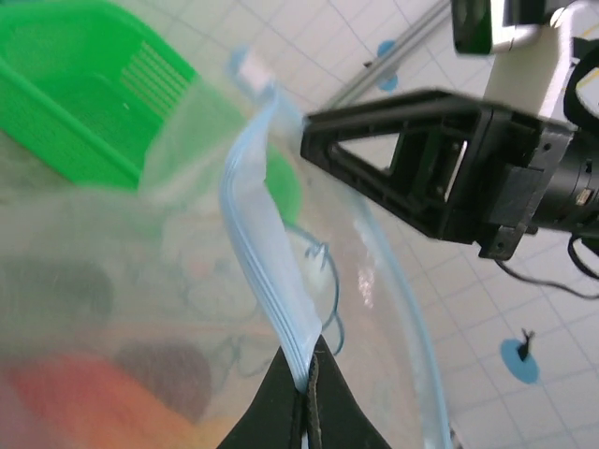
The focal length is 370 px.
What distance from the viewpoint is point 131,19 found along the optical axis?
1.577 ft

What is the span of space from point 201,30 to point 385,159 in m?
0.47

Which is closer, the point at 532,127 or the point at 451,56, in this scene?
the point at 532,127

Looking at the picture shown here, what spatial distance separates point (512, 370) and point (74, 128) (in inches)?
30.85

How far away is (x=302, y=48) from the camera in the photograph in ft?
2.34

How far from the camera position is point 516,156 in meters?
0.16

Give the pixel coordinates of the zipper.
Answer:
[264,267]

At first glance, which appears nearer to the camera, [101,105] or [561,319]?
[101,105]

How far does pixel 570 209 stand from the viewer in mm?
184

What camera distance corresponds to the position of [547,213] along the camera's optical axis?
0.610ft

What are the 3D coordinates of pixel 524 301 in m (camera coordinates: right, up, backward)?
(0.419, -0.140, -0.673)

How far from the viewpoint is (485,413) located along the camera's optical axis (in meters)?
0.70

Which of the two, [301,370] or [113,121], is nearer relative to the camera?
[301,370]

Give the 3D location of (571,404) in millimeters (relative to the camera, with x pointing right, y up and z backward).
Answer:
(473, -309, -629)

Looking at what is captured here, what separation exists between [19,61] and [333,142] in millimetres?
368

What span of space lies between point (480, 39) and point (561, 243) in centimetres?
60.9

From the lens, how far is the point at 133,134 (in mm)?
510

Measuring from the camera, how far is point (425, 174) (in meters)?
0.17
